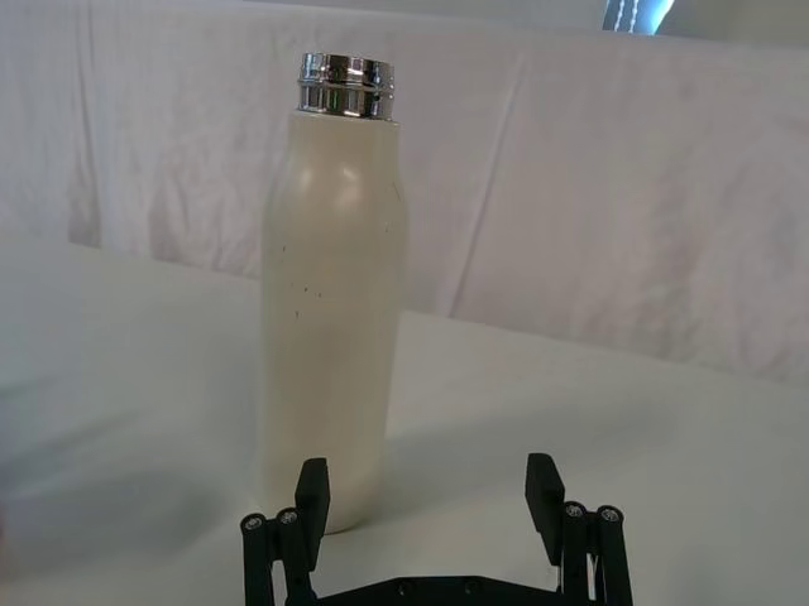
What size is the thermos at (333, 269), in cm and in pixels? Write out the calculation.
Actual size ~ 21.9 cm
Edge pixels: (330, 532), (336, 54)
Size in the image = sqrt((336 - 330)**2 + (532 - 54)**2) = 478 px
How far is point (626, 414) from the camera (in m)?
0.403
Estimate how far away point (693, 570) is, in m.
0.260
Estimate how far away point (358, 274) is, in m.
0.204
